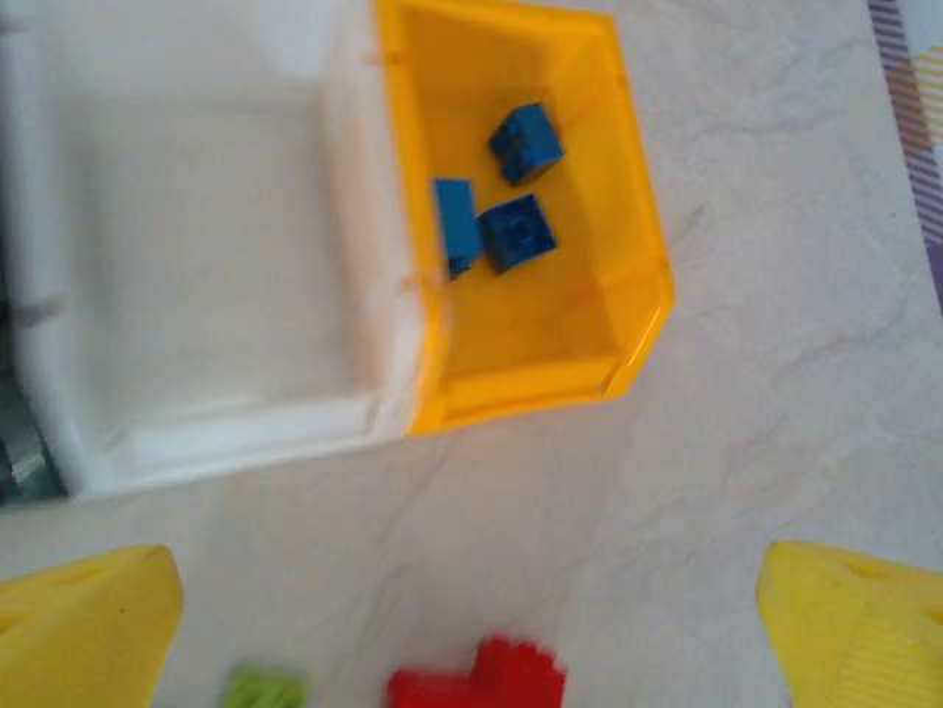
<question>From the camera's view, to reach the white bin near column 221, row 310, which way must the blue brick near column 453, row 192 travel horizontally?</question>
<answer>left</answer>
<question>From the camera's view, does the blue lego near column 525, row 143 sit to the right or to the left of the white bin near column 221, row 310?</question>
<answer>right</answer>
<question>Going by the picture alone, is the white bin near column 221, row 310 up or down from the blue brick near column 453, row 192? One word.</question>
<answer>down</answer>
